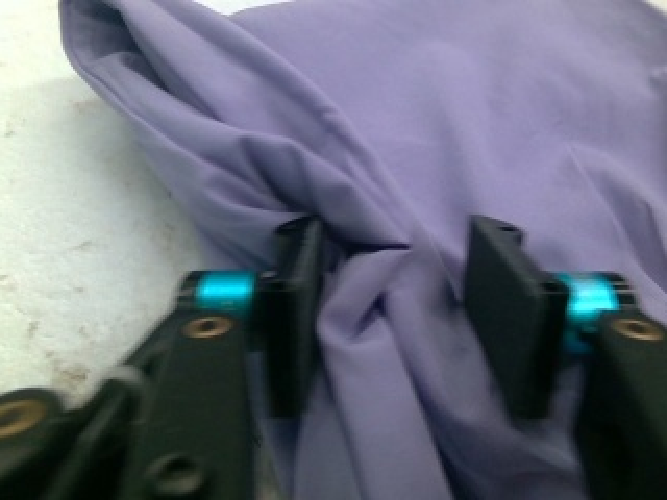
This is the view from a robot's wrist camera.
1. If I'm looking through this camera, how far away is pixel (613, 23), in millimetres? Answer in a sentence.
Pixel (613, 23) lies at roughly 168 mm from the camera.
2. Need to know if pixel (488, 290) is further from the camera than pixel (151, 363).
yes
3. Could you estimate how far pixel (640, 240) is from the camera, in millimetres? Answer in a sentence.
Measured from the camera, pixel (640, 240) is 119 mm away.
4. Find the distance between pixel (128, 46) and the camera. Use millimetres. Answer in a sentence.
Pixel (128, 46) has a depth from the camera of 117 mm.
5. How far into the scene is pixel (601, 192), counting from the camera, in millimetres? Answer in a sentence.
Pixel (601, 192) is at a depth of 126 mm.
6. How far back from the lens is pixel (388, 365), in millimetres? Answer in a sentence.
The distance between the lens and pixel (388, 365) is 88 mm.
